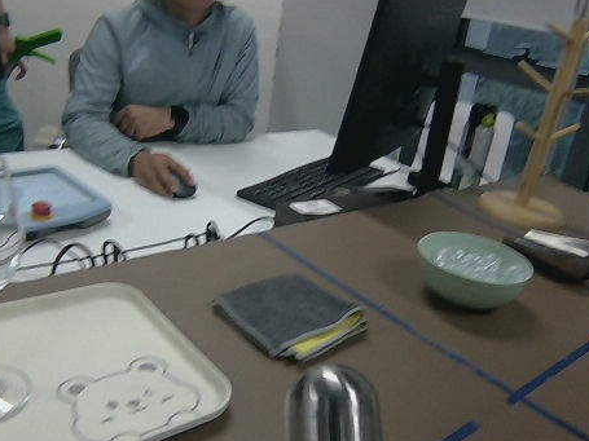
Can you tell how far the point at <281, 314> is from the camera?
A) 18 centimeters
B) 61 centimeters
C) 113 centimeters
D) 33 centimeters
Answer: B
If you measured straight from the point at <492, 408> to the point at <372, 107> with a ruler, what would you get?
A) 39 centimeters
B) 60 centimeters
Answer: B
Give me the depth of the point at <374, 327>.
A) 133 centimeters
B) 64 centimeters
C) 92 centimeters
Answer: B
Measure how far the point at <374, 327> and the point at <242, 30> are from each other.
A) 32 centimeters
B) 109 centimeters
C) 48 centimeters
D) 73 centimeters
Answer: B
